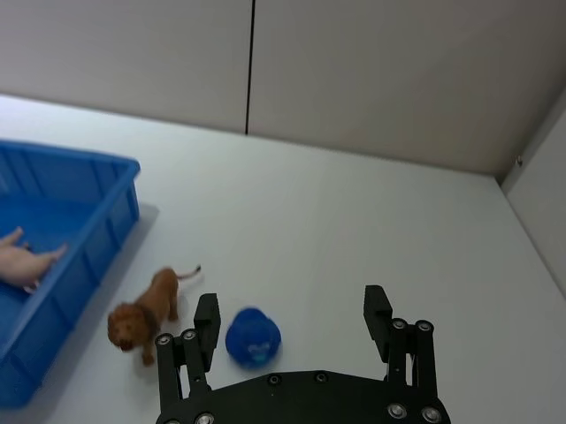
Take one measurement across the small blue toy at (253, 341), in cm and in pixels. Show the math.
Actual span ≈ 4.6 cm
Edge pixels: (231, 323), (274, 358)
Span in the image = √((274 - 231)² + (358 - 323)²) = 55 px
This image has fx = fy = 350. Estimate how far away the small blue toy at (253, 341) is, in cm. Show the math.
Distance from the camera = focal length × actual span / span in the image = 350 × 4.6 / 55 = 29.3 cm
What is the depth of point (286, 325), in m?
0.33
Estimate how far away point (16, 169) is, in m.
0.39
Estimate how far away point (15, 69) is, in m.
0.55
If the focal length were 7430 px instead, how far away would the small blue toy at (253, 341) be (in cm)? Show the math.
Distance from the camera = focal length × actual span / span in the image = 7430 × 4.6 / 55 = 621.4 cm
